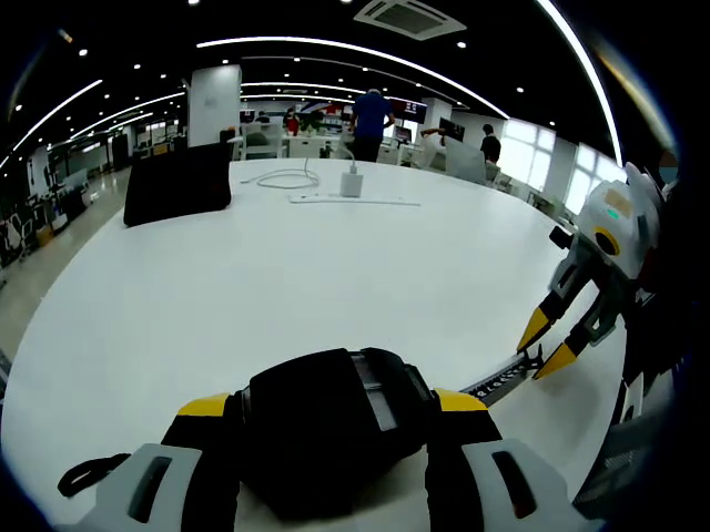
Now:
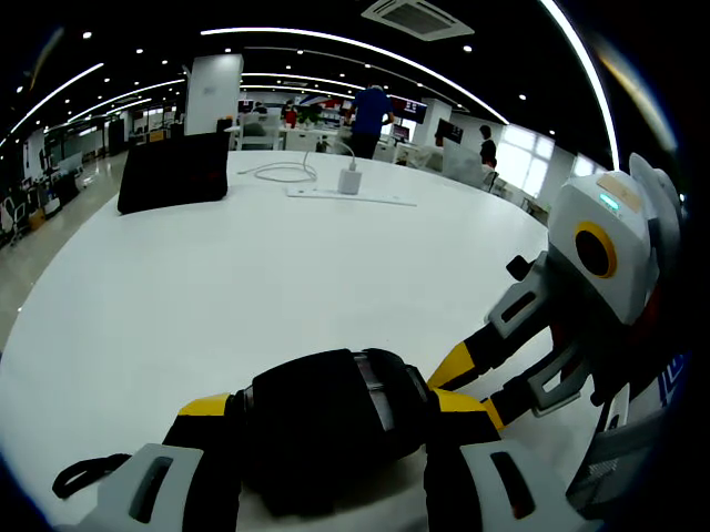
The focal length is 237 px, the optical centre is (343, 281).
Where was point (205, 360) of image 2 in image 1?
[210, 364]
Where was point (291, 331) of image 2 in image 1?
[294, 334]
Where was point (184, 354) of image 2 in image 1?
[189, 358]
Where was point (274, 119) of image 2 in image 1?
[276, 127]
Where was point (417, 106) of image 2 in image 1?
[417, 107]
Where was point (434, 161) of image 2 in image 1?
[437, 160]
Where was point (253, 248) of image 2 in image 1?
[257, 254]
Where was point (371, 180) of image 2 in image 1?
[374, 182]
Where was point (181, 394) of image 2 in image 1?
[185, 397]
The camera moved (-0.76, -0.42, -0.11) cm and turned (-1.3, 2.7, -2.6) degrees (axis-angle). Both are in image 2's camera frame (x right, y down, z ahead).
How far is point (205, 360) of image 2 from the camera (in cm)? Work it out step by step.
Match in image 1: (210, 364)
Lens distortion: too large to triangulate
Estimated depth ≈ 14.3 cm
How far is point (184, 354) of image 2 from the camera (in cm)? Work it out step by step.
Match in image 1: (189, 358)
Lens distortion: too large to triangulate
Estimated depth ≈ 14.1 cm
